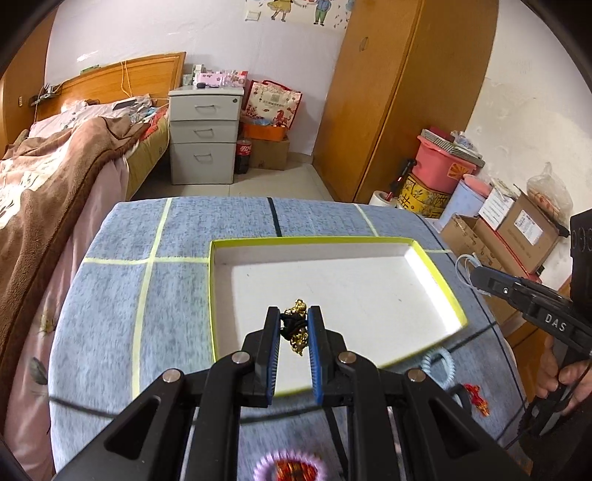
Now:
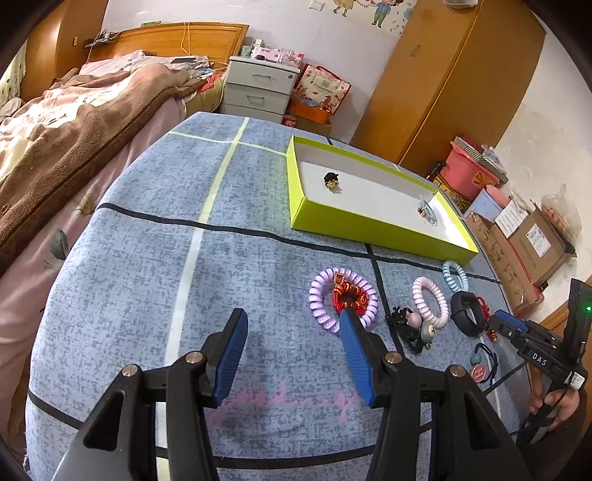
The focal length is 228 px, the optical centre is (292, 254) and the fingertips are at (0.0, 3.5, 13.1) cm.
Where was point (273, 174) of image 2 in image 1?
[196, 310]
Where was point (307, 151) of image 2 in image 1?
[236, 252]
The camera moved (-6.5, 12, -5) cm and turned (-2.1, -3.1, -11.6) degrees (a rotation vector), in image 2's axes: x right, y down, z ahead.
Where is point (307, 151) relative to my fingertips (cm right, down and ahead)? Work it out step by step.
Same point in image 1: (236, 252)
Lens distortion: too large to triangulate
Depth ≈ 28.6 cm
Right of the camera ≈ 2.0 cm
Down from the camera ≈ -14.0 cm
Offset = (right, down, depth) − fingertips = (2.0, -14.0, 28.6) − (0.0, 3.5, 13.1) = (2.0, -17.5, 15.5) cm
Is that point where the fingertips would close? no
